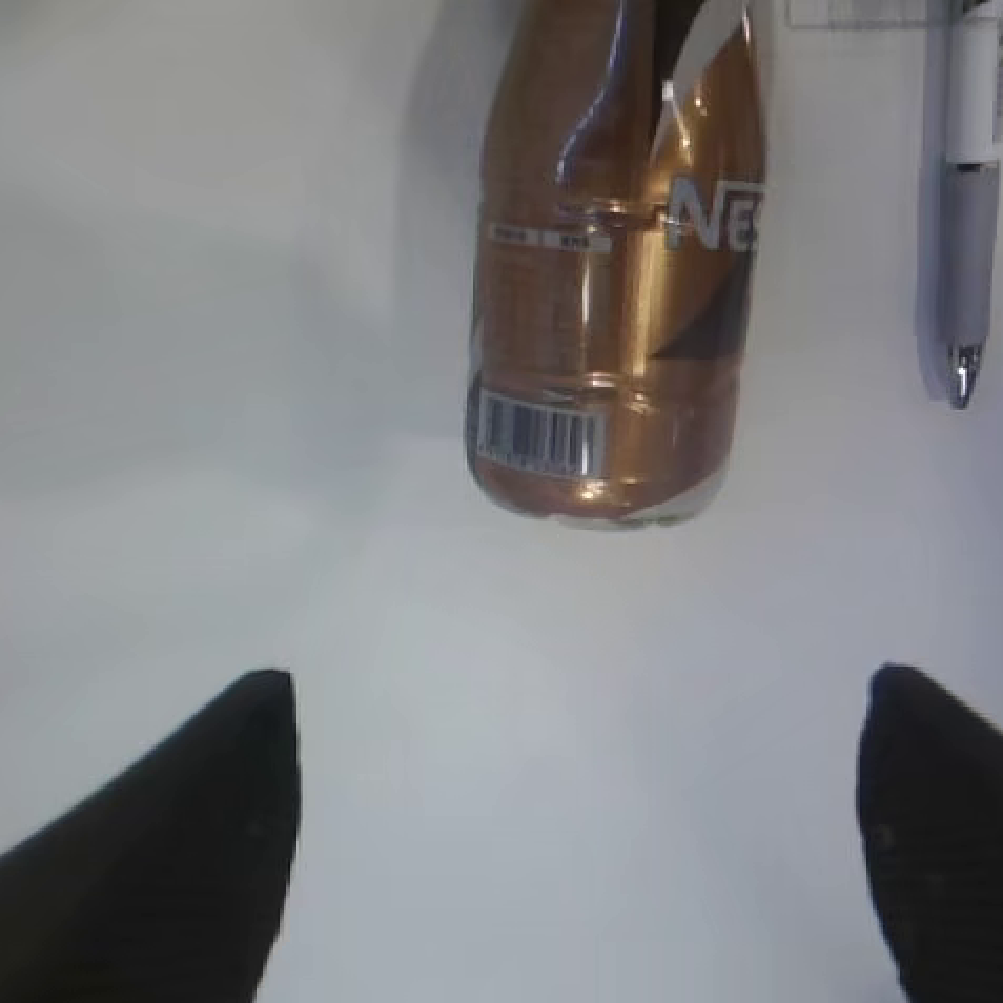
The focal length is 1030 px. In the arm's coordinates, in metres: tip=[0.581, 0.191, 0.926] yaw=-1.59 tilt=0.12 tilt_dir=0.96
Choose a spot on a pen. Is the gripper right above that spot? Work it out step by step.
Pen: at (976, 32)
Where the gripper would land: (620, 503)
Error right in the image ≈ 0.068 m
Error up in the image ≈ 0.089 m
Image right, in the arm's axes = (cos(yaw), sin(yaw)) = (cos(-1.59), sin(-1.59)) = (-0.019, -1.000)
Image up, in the arm's axes = (-sin(yaw), cos(yaw)) = (1.000, -0.019)
Move = error right × image right + error up × image up = 0.068 × (-0.019, -1.000) + 0.089 × (1.000, -0.019) = (0.088, -0.070) m
Goal = tip + move = (0.581, 0.191) + (0.088, -0.070) = (0.669, 0.121) m
Length of the move = √(0.088² + (-0.070)²) = 0.112 m
Lined up (within 0.02 m)? 0.112 ≥ 0.02, so no
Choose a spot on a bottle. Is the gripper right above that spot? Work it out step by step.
Bottle: at (623, 167)
Where the gripper would land: (620, 503)
Error right in the image ≈ -0.001 m
Error up in the image ≈ 0.063 m
Image right, in the arm's axes = (cos(yaw), sin(yaw)) = (cos(-1.59), sin(-1.59)) = (-0.019, -1.000)
Image up, in the arm's axes = (-sin(yaw), cos(yaw)) = (1.000, -0.019)
Move = error right × image right + error up × image up = -0.001 × (-0.019, -1.000) + 0.063 × (1.000, -0.019) = (0.063, 0.000) m
Goal = tip + move = (0.581, 0.191) + (0.063, 0.000) = (0.644, 0.191) m
Length of the move = √(0.063² + 0.000²) = 0.063 m
Lined up (within 0.02 m)? 0.063 ≥ 0.02, so no
